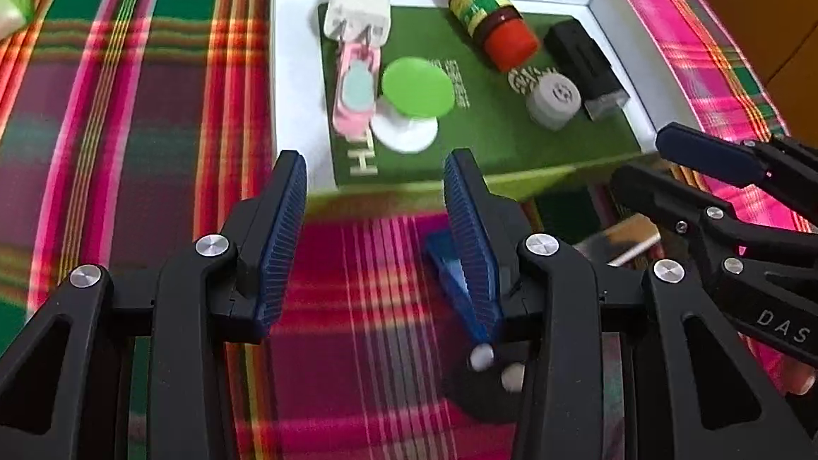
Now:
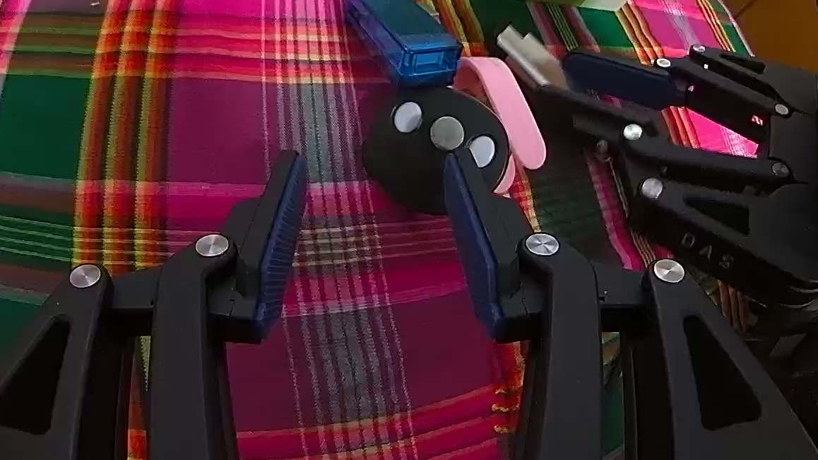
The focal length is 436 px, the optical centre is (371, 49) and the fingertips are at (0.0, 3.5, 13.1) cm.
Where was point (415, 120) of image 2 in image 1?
[489, 360]
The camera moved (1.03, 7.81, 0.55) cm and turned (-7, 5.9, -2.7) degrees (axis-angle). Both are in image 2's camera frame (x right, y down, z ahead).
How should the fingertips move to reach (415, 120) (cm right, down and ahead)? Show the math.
Same point in image 1: (489, 360)
Lens distortion: too large to triangulate
Estimated depth ≈ 13.8 cm
Right of the camera = (x − centre x) × depth / focal length = (415 − 371) × 13.8 / 436 = 1.4 cm
Down from the camera = (y − centre y) × depth / focal length = (120 − 49) × 13.8 / 436 = 2.2 cm
Offset = (right, down, depth) − fingertips = (1.4, 2.2, 13.8) − (0.0, 3.5, 13.1) = (1.4, -1.3, 0.7) cm
Is that point where the fingertips would close? maybe
